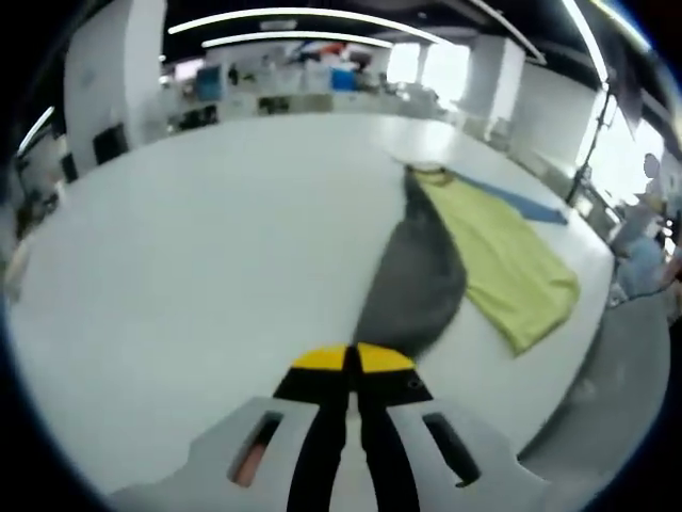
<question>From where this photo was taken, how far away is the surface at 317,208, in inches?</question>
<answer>13.8</answer>
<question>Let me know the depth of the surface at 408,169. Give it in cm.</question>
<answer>48.1</answer>
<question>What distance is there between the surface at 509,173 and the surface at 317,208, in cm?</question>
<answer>76.0</answer>
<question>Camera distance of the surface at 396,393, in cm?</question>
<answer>7.2</answer>
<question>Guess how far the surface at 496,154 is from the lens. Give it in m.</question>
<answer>0.848</answer>
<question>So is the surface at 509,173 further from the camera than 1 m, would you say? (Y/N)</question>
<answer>N</answer>
